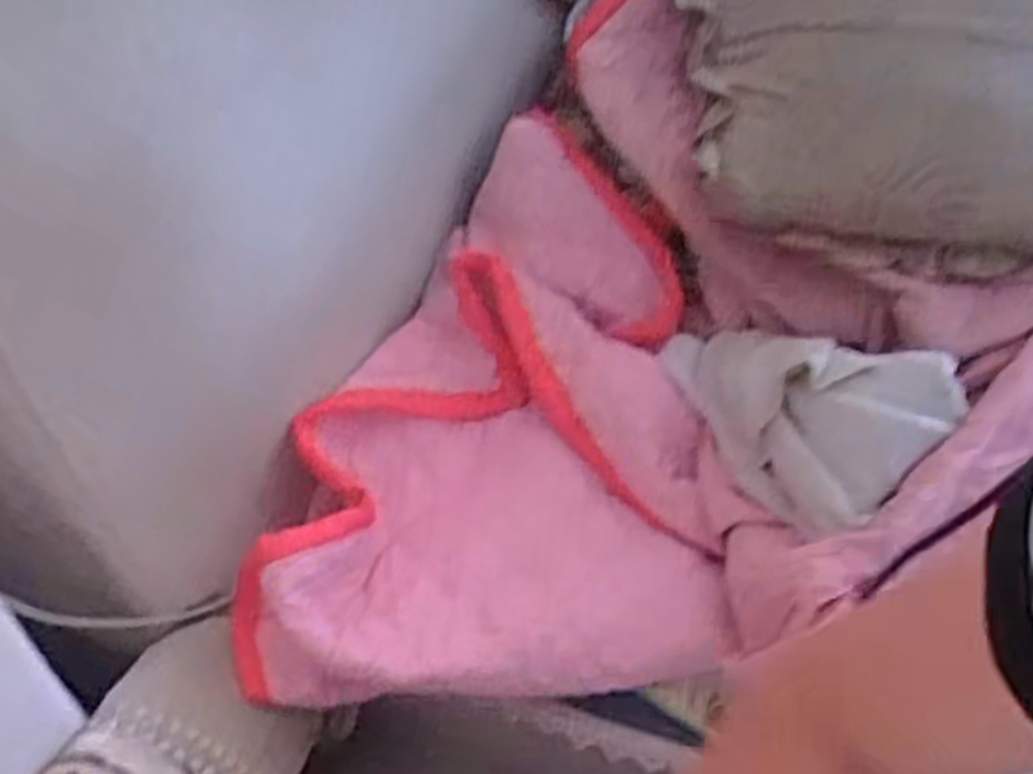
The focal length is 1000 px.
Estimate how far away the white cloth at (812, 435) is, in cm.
76.4
